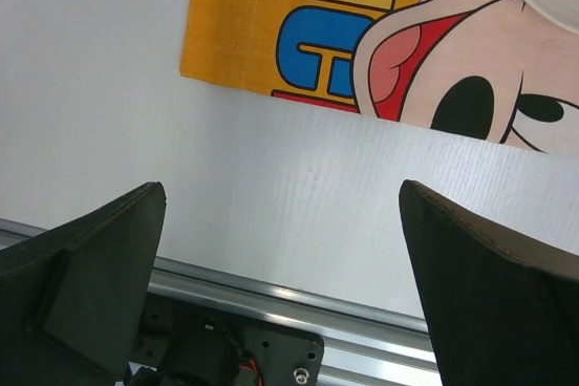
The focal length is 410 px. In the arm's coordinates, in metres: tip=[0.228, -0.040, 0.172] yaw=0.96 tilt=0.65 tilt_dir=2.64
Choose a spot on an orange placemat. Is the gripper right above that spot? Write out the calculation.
Orange placemat: at (367, 1)
Where the gripper would land: (301, 116)
Gap right in the picture ≈ 0.045 m
Gap up in the picture ≈ 0.080 m
Picture right, in the arm's axes = (cos(yaw), sin(yaw)) = (cos(0.96), sin(0.96)) = (0.574, 0.819)
Picture up, in the arm's axes = (-sin(yaw), cos(yaw)) = (-0.819, 0.574)
Move = gap right · picture right + gap up · picture up = 0.045 · (0.574, 0.819) + 0.080 · (-0.819, 0.574) = (-0.040, 0.083) m
New position = tip + move = (0.228, -0.040) + (-0.040, 0.083) = (0.188, 0.043) m
Length of the move = √((-0.040)² + 0.083²) = 0.092 m
Lined up (within 0.02 m)? 0.092 ≥ 0.02, so no
